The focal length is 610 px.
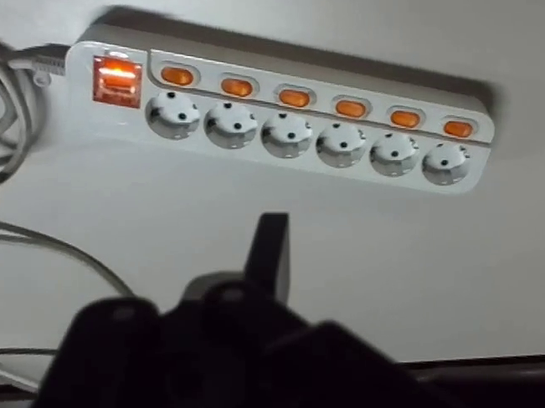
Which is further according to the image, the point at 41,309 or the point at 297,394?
the point at 41,309

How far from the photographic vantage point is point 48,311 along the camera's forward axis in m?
0.622

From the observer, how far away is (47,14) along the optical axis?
18.04 inches

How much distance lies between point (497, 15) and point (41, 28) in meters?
0.336

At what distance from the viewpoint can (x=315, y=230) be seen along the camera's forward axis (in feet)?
1.824

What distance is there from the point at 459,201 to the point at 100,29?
0.323 meters

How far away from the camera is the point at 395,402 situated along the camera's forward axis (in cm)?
8.1

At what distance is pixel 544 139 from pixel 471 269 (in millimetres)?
149

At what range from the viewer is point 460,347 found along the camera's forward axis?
0.636 m

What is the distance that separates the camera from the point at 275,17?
0.448 meters

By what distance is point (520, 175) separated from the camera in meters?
0.514

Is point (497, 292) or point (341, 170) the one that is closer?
point (341, 170)

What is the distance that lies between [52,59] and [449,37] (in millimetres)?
294

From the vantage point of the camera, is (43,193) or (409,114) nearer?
(409,114)

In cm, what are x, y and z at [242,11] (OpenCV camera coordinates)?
(-2.1, -14.1, 44.7)

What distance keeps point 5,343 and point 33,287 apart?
0.275 feet

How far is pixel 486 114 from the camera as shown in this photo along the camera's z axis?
44.1cm

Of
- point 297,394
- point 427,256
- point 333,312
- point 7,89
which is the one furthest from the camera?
point 333,312

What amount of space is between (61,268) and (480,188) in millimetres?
386

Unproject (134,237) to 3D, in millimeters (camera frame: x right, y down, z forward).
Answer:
(-121, 30, 569)

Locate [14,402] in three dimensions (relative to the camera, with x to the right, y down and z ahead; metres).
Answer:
(-0.269, 0.209, 0.699)

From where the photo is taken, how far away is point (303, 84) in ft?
1.431

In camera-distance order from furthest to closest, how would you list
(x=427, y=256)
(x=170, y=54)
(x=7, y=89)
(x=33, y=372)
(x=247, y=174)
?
1. (x=33, y=372)
2. (x=427, y=256)
3. (x=247, y=174)
4. (x=7, y=89)
5. (x=170, y=54)
